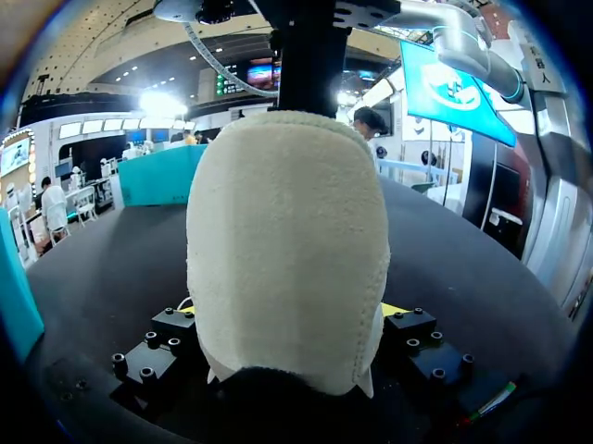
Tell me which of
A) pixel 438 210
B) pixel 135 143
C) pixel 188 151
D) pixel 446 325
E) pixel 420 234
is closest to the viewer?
pixel 446 325

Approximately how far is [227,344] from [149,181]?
0.52 m

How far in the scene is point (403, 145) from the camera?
4116 mm

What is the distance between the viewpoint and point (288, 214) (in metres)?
0.05

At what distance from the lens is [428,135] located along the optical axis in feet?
10.22

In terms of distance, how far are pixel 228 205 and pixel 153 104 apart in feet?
23.97

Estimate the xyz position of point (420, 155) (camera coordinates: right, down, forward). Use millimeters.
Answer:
(2774, -1571, 3490)

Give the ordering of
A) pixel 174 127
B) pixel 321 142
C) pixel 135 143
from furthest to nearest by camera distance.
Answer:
pixel 174 127 > pixel 135 143 > pixel 321 142

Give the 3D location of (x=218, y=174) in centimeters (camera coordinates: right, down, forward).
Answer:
(-2.0, -1.4, 4.8)

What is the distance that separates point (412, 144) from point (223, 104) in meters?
5.64

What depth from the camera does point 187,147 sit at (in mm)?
358

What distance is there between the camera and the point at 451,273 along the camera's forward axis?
0.17 meters

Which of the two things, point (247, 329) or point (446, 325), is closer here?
point (247, 329)

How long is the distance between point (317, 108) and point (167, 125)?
23.610ft

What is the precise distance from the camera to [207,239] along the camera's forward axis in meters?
0.05

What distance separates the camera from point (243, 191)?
4.6 centimetres

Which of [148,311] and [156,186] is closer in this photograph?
[148,311]

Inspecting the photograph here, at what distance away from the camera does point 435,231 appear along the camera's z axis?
278mm

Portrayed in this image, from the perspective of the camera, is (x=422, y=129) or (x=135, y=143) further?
(x=135, y=143)

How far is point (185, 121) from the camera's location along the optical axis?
5.14m

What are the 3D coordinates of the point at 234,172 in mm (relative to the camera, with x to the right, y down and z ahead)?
(-15, -14, 46)

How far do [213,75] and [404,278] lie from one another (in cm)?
725.2

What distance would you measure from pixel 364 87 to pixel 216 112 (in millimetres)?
4654
